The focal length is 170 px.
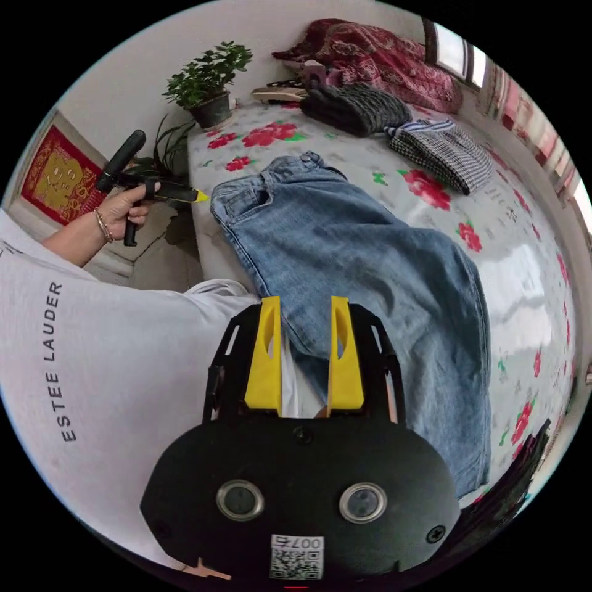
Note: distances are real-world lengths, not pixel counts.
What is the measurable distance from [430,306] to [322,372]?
0.21m

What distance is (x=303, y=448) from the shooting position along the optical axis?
1.61 inches

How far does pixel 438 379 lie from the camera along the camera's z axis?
217mm

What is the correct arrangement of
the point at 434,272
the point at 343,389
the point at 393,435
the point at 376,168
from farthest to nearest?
the point at 376,168
the point at 434,272
the point at 343,389
the point at 393,435

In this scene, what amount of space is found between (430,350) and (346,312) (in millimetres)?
237

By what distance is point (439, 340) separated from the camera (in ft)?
0.75

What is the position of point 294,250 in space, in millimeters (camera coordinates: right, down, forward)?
(-5, -88, 283)

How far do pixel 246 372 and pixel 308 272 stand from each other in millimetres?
222

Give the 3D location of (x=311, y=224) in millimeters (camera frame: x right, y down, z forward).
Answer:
(25, -144, 296)

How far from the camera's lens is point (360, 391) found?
0.06m

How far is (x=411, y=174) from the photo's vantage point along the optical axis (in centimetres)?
33.0

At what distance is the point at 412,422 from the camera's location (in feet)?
0.67

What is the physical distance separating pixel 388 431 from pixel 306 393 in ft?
0.73

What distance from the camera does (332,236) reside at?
0.930 ft

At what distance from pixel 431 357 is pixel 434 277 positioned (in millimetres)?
133

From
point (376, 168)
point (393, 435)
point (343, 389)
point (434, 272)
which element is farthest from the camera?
point (376, 168)

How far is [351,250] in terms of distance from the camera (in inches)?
10.68

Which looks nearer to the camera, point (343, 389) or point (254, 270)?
point (343, 389)

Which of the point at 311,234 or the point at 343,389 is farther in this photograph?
the point at 311,234

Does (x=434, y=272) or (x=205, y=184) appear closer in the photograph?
(x=434, y=272)

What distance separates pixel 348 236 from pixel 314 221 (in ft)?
0.23

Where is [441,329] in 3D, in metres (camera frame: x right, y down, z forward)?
(0.245, 0.044, 0.233)

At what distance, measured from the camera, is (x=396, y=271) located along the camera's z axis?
255mm
